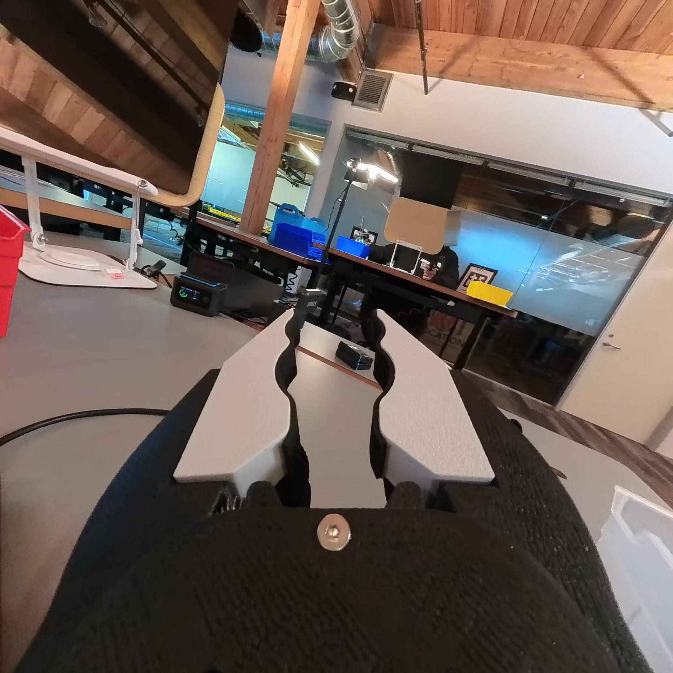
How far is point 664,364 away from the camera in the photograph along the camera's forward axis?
2998 millimetres

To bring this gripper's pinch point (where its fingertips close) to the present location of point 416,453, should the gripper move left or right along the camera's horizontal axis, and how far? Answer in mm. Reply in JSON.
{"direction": "right", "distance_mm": 19}

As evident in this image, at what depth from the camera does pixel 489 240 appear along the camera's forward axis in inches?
133.89

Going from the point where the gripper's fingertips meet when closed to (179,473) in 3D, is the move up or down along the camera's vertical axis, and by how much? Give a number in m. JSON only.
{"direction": "down", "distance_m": 0.044}

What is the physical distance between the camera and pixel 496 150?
10.445ft

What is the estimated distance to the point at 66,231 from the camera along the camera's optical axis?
716mm

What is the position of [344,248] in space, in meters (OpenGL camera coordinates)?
(0.058, 0.621, -1.996)

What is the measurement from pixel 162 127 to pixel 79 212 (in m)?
0.40

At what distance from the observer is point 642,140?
9.053 ft

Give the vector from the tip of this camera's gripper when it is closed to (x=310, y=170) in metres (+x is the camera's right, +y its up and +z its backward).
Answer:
(-0.380, 2.399, -3.960)

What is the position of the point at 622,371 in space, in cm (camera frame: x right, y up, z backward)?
(316.4, -38.2, -312.2)

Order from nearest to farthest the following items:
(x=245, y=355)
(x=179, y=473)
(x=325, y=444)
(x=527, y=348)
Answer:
1. (x=179, y=473)
2. (x=245, y=355)
3. (x=325, y=444)
4. (x=527, y=348)

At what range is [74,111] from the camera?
0.42 meters

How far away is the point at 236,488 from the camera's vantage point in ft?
0.21

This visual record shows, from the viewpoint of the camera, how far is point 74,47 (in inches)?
16.39

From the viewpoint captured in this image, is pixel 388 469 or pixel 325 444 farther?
pixel 325 444

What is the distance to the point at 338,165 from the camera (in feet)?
12.81

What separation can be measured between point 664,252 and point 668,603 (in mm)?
4315

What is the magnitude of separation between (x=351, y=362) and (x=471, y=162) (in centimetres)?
389.8

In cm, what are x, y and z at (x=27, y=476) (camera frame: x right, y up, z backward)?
(-17.1, -7.7, -15.6)

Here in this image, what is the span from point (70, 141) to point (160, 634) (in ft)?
2.06

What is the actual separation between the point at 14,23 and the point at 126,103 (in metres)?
0.15

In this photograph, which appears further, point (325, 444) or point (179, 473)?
point (325, 444)

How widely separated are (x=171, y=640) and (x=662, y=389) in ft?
15.28

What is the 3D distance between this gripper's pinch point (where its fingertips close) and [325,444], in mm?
161

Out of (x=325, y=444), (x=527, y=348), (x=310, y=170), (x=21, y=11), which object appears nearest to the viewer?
(x=325, y=444)

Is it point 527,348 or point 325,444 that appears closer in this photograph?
point 325,444
